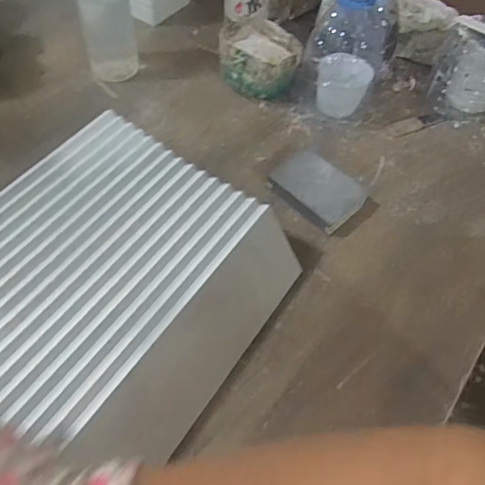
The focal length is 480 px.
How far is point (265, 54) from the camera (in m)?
0.609
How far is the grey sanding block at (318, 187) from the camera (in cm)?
55.5
